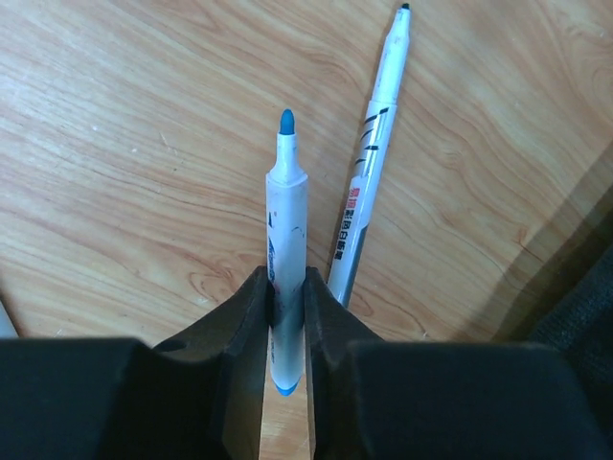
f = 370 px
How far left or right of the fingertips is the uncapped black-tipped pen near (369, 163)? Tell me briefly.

Looks like 3.0cm to the right.

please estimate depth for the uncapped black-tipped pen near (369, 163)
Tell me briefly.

Looks like 13.4cm.

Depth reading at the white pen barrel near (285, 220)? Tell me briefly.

Maybe 11.2cm.

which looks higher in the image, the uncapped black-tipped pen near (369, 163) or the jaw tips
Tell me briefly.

In the image, the uncapped black-tipped pen near (369, 163) appears higher than the jaw tips.

